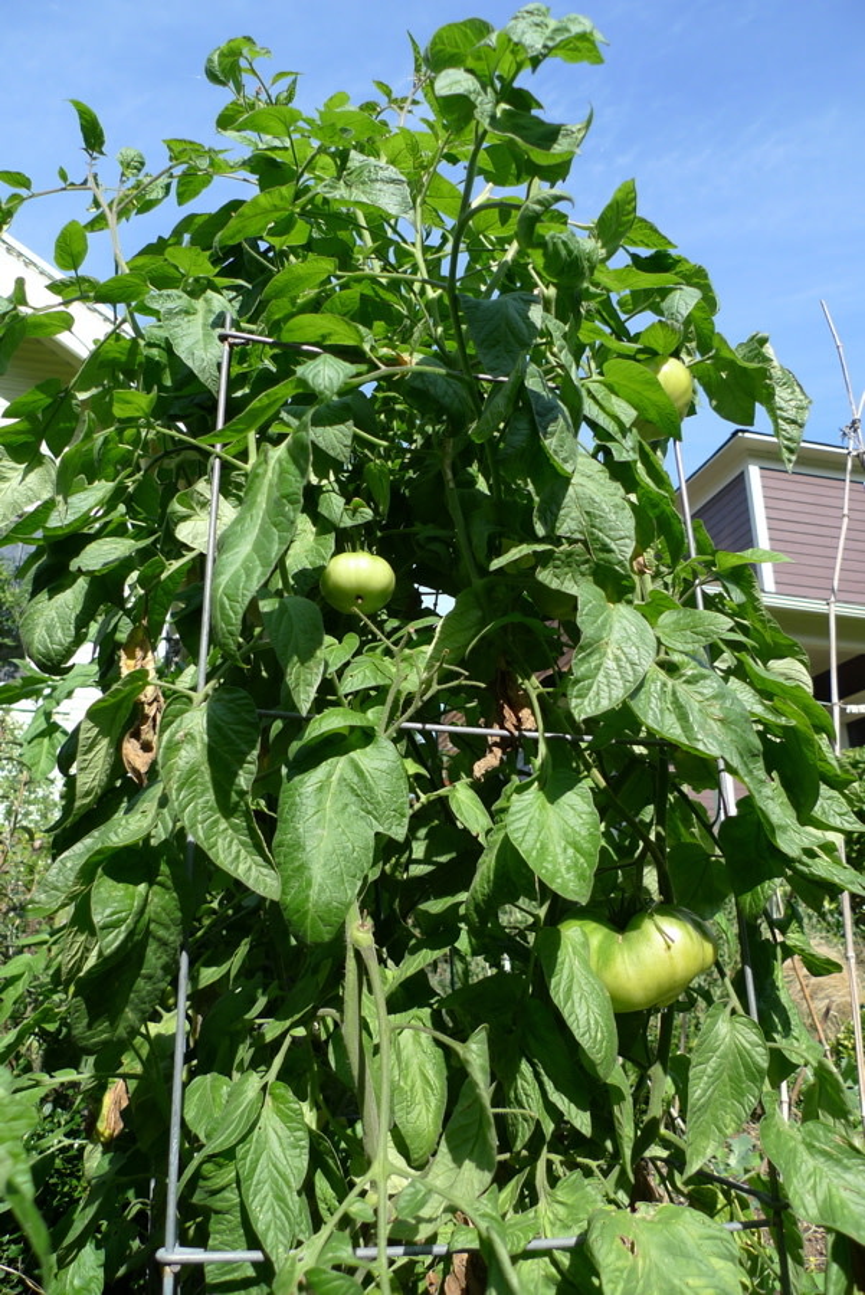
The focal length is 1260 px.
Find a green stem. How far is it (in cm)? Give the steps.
Position in the image: (357, 1039)
Endpoints: (351, 907), (372, 1160)
Span in pixels = √((372 − 351)² + (1160 − 907)²) = 254 px
Physical span ≈ 18.0 cm
Distance from the camera = focal length × physical span ÷ span in pixels = 1260 × 18.0 ÷ 254 = 89.3 cm
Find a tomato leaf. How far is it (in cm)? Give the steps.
Position in the image: (259, 533)
Endpoints: (219, 642), (300, 432)
Span in pixels = √((300 − 219)² + (642 − 432)²) = 225 px
Physical span ≈ 14.8 cm
Distance from the camera = focal length × physical span ÷ span in pixels = 1260 × 14.8 ÷ 225 = 82.9 cm
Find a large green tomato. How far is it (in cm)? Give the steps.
Position in the image: (646, 954)
Endpoints: (589, 957), (717, 951)
Span in pixels = √((717 − 589)² + (957 − 951)²) = 128 px
Physical span ≈ 9.3 cm
Distance from the camera = focal length × physical span ÷ span in pixels = 1260 × 9.3 ÷ 128 = 91.5 cm
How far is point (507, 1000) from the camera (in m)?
0.960
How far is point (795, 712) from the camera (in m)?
0.966
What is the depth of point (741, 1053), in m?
0.923
